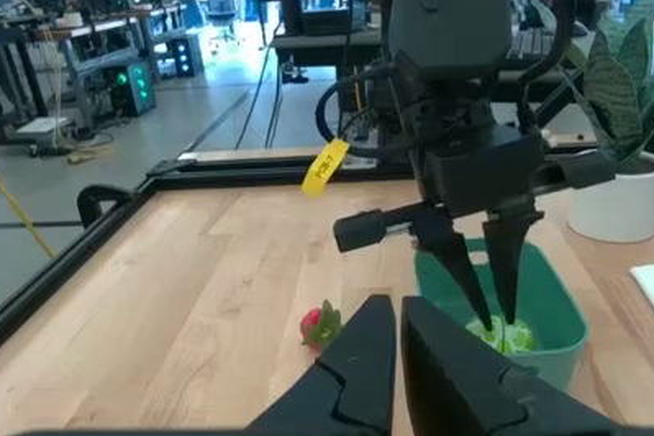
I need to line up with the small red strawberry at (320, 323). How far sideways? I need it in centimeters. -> Maybe 3.6 centimeters to the left.
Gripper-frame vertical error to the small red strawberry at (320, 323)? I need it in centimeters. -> Move 15.8 centimeters down.
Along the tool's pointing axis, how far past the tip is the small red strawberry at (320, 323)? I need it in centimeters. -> Close to 27.7 centimeters.
